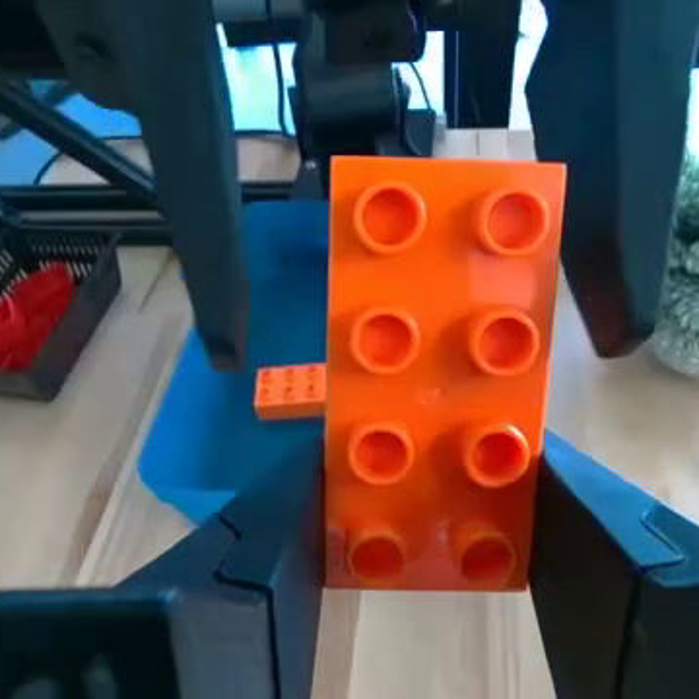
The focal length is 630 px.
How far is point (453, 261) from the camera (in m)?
0.09
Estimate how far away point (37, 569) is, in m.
0.39
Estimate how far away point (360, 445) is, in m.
0.09
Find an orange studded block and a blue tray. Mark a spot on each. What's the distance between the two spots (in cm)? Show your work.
Orange studded block: at (445, 224), depth ≈ 8.5 cm
Blue tray: at (212, 445), depth ≈ 43.8 cm
Offset in the image plane ≈ 13.9 cm
Depth offset = 43.8 − 8.5 = 35.3 cm
Distance = √(offset in the image plane² + depth offset²) = √(13.9² + 35.3²) = 37.9 cm
